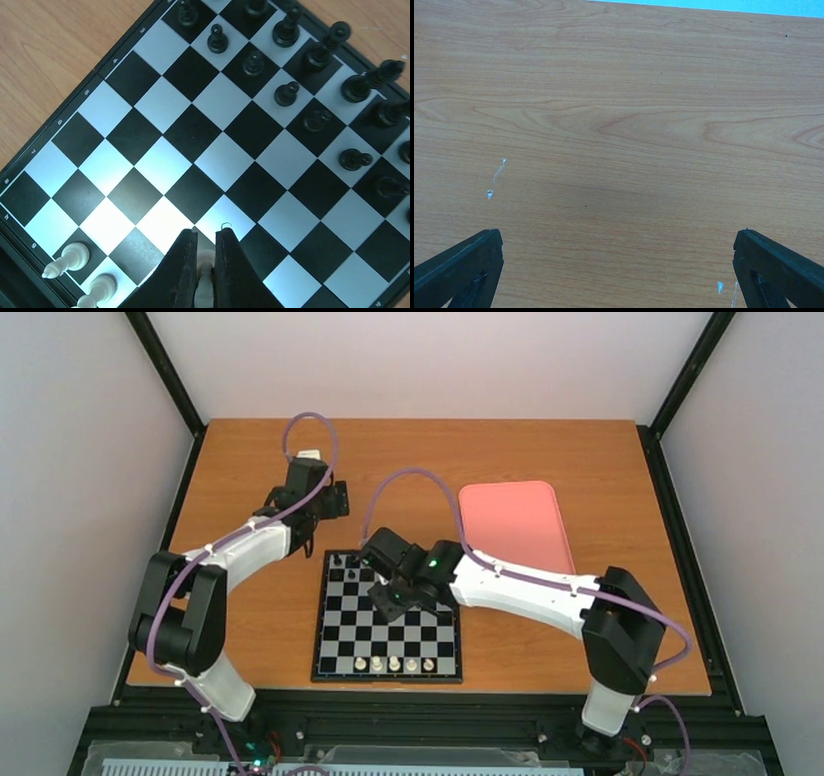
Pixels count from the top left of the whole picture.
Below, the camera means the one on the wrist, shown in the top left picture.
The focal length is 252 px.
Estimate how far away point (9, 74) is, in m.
0.217
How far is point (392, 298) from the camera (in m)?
0.173
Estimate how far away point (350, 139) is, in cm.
17.8
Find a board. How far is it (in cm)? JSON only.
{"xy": [211, 96], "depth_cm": 18.7}
